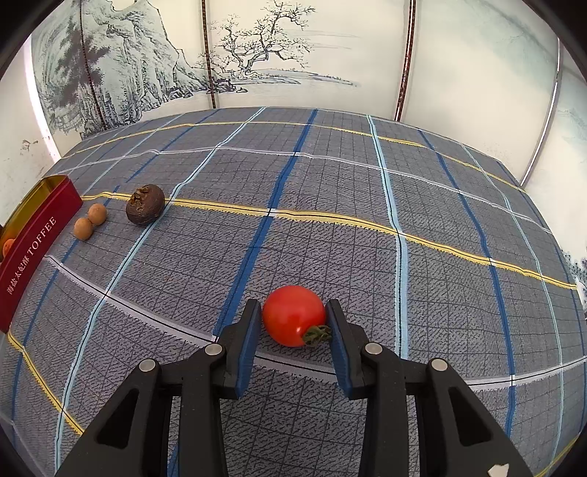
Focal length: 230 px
To move the dark brown fruit at (145, 204) onto the spot of the small red tomato at (294, 315) by the shortest path, which way does it go in the image, left or right?
Answer: right
Measuring horizontal pixel position from the image's left edge, is the small red tomato at (294, 315) farther from that edge than the dark brown fruit at (145, 204)?
Answer: yes
In a re-render with exponential distance fog, which would show stronger contrast, the dark brown fruit at (145, 204) or the small red tomato at (294, 315)?
Answer: the small red tomato
